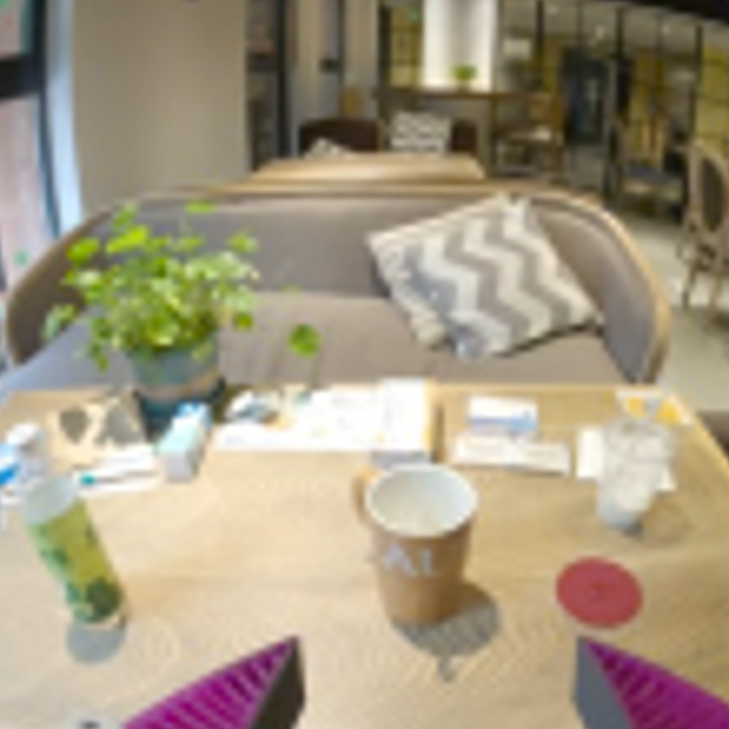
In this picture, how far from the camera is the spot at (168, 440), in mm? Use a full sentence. Seen from the camera, the spot at (168, 440) lies at a depth of 698 mm.
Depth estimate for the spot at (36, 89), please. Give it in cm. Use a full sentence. The spot at (36, 89) sits 161.6 cm from the camera.
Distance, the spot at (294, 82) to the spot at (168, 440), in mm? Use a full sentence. As the crow flies, the spot at (294, 82) to the spot at (168, 440) is 4486 mm.
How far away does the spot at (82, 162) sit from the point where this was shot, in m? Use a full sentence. Relative to the camera, the spot at (82, 162) sits at a depth of 1.864 m.
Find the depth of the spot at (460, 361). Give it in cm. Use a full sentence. Measured from the camera, the spot at (460, 361) is 141.6 cm away.
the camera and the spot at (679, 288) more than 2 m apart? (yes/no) Yes.
